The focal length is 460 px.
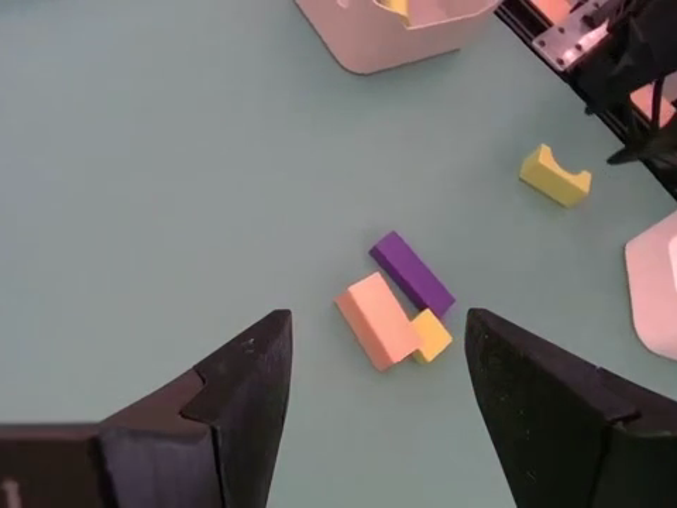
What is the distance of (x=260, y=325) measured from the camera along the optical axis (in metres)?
0.10

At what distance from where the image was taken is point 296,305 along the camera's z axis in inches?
12.94

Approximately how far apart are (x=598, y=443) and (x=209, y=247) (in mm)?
294

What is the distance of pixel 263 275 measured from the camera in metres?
0.33

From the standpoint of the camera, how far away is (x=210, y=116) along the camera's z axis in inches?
14.51

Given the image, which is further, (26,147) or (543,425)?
(26,147)

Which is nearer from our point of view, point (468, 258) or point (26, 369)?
point (26, 369)

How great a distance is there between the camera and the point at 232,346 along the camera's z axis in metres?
0.08

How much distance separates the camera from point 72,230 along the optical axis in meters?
0.30

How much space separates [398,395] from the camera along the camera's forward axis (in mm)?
328

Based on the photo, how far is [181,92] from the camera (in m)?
0.37

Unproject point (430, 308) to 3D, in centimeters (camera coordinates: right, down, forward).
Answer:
(7.1, 4.2, 35.1)

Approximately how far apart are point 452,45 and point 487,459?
400 millimetres

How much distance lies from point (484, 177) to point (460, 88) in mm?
110

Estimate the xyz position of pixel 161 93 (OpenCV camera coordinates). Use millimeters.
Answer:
(-141, -127, 361)

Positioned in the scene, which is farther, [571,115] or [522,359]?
[571,115]

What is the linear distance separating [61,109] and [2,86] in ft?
0.13

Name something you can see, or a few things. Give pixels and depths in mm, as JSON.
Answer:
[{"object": "salmon-pink block", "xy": [373, 318], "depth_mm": 315}, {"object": "small yellow-green block", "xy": [430, 336], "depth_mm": 339}, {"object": "purple bar", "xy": [413, 273], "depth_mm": 360}]
